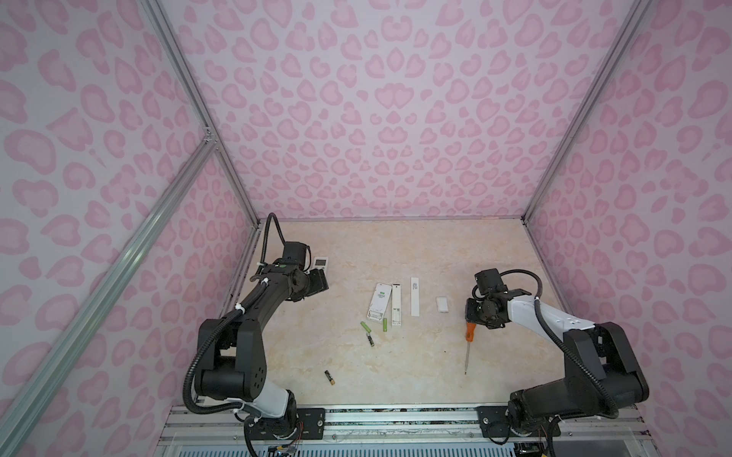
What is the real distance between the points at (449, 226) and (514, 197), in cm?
29.9
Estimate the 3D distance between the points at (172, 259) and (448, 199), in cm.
98.1
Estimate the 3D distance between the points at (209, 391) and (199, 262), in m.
0.575
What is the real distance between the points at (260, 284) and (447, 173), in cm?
80.5
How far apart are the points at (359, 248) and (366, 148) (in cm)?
37.8
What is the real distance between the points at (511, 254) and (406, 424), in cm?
72.8
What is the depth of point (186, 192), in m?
0.787
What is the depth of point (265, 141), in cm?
98.5
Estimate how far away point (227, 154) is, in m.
1.001
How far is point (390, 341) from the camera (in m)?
0.892
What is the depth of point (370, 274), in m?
1.054
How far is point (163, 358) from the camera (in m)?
0.747
